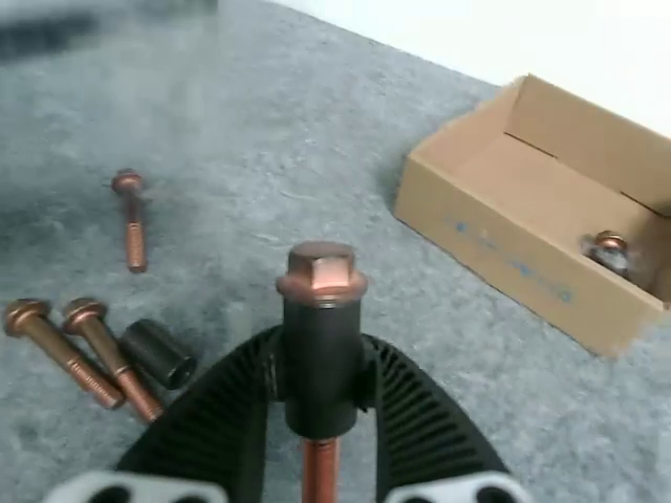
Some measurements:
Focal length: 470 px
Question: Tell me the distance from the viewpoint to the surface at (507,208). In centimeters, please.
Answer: approx. 32.8 cm

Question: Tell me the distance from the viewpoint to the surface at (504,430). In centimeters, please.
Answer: approx. 22.2 cm

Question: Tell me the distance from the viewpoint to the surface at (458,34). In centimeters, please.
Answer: approx. 44.0 cm

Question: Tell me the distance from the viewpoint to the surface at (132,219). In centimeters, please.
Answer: approx. 27.6 cm

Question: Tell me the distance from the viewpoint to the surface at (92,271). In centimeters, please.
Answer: approx. 25.8 cm

